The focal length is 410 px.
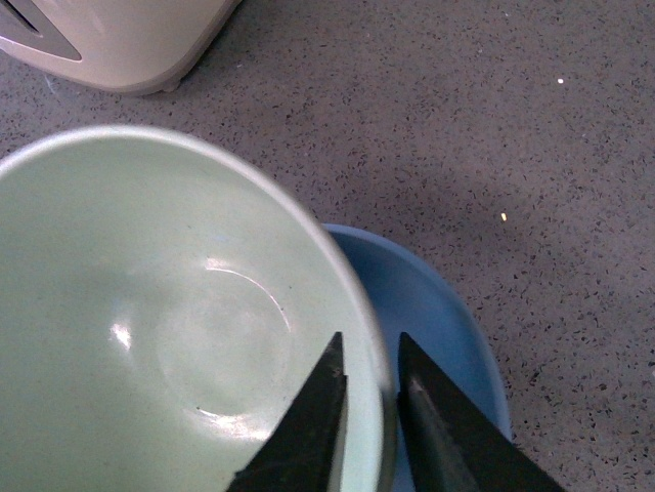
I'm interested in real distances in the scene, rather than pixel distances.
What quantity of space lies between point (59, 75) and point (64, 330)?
17.0cm

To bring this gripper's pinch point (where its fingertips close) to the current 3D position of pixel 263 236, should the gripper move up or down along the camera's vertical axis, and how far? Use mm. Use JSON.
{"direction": "up", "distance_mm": 27}

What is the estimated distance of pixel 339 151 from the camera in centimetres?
23.3

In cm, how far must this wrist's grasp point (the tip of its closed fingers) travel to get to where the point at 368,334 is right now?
1.3

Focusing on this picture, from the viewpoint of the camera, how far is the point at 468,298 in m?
0.204

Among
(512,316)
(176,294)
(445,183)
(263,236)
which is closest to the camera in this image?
(263,236)

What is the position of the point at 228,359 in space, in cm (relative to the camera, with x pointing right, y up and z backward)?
(-3.7, -4.1, -15.2)

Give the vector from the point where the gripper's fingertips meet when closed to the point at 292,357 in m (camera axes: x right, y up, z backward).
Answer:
(-0.021, -0.016, -0.048)

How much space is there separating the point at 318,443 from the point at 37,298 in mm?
122

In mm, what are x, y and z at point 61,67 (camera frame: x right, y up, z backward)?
(-149, 103, -225)

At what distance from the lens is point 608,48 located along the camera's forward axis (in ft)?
0.770

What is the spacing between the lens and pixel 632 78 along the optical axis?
228 mm

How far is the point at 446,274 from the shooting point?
208mm

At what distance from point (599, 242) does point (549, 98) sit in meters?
0.087

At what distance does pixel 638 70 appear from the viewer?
9.02 inches

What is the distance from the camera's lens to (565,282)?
20.1cm

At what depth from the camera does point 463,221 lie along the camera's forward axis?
8.45 inches

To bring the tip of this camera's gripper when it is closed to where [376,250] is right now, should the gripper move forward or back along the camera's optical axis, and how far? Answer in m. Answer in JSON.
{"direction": "forward", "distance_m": 0.054}

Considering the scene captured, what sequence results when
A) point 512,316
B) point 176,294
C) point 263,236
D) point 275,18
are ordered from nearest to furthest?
point 263,236 < point 176,294 < point 512,316 < point 275,18

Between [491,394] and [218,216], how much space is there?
11.1cm

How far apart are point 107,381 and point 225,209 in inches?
3.21

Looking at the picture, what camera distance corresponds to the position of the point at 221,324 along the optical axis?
0.152m

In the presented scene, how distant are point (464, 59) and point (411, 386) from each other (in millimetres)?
222

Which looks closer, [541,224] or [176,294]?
[176,294]

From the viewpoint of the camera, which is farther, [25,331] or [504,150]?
[504,150]

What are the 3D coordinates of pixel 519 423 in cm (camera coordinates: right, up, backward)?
(8.8, -7.9, -18.5)

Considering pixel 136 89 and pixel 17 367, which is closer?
pixel 17 367
